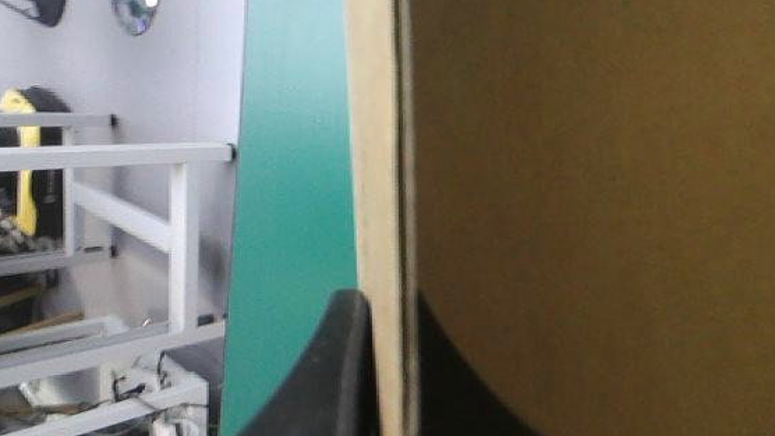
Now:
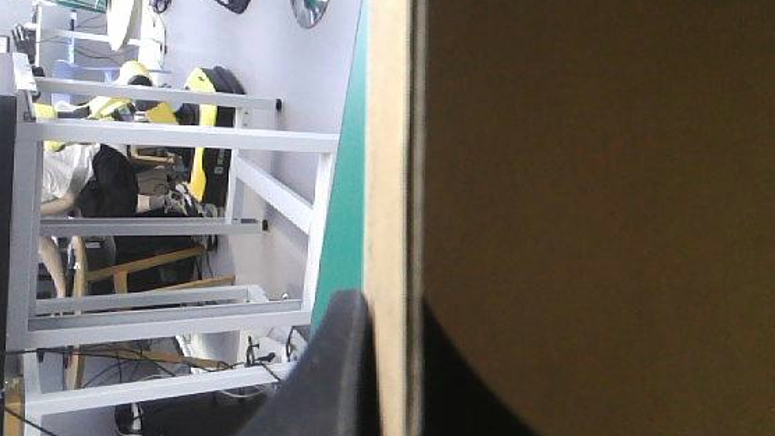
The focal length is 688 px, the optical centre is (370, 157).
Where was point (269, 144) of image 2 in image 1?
[114, 158]
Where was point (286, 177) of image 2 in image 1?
[133, 195]
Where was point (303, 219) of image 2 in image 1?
[159, 237]
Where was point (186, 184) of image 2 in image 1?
[11, 219]
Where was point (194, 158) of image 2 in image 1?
[20, 186]
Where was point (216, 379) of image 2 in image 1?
[83, 421]
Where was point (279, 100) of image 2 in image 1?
[113, 116]
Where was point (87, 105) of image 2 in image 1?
out of view
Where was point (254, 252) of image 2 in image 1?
[104, 282]
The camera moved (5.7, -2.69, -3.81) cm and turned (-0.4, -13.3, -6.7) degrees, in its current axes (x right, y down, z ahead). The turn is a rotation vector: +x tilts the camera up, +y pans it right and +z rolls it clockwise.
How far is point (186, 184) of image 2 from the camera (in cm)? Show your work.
Match in image 1: (11, 219)
Lens distortion: small
With the camera's turn undone = (11, 219) rotated by (0.4, 13.3, 6.7) degrees = (191, 179)
Disparity in x = 191 − 186 = 5 px, too small to triangulate
Estimated depth ≈ 364.1 cm
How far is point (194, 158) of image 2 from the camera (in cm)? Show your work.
Match in image 1: (20, 186)
Lens distortion: small
With the camera's turn undone = (20, 186) rotated by (0.4, 13.3, 6.7) degrees = (202, 150)
Disparity in x = 202 − 194 = 8 px, too small to triangulate
Estimated depth ≈ 346.8 cm
